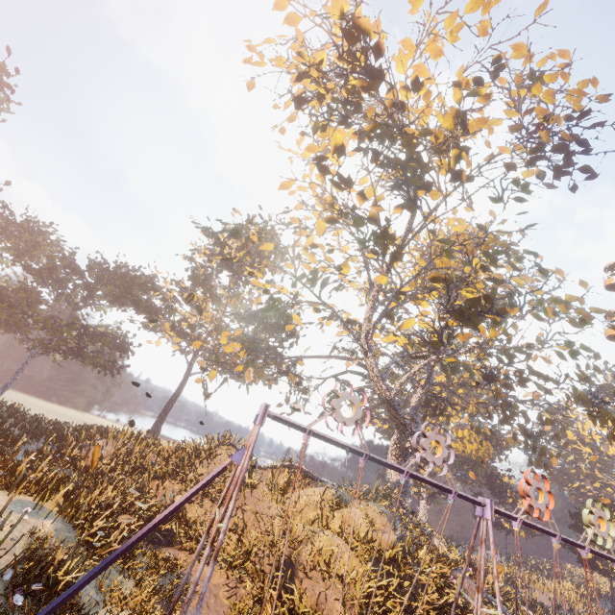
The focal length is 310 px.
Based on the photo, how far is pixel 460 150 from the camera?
15.0m

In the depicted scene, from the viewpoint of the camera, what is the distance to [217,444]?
2112 cm

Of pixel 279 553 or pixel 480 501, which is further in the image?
pixel 279 553

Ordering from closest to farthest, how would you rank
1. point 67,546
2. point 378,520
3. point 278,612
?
point 67,546 → point 278,612 → point 378,520

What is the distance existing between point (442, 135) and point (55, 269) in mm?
39386

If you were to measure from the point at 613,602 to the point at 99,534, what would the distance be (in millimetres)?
48733

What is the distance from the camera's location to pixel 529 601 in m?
30.8

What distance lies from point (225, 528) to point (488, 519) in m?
6.20

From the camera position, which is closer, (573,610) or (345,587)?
(345,587)

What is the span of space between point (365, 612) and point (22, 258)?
162 feet

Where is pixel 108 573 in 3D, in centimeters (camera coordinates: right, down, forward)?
(-661, 880, 1019)

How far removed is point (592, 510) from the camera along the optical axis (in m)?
8.74

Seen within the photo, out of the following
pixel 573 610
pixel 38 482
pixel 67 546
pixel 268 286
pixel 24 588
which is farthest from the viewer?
pixel 573 610

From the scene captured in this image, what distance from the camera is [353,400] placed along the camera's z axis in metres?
6.91

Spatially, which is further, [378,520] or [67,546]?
[378,520]

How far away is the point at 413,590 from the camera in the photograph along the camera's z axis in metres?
12.1

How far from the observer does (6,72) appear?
88.8 feet

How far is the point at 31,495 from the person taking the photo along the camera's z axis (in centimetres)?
1174

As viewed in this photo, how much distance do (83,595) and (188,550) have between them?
20.2 ft

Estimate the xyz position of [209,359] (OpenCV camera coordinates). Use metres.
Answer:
(-14.12, 7.51, 44.09)

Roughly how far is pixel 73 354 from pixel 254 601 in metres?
32.7

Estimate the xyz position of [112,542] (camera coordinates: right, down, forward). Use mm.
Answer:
(-6798, 8208, 10742)

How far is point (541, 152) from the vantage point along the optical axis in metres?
13.5
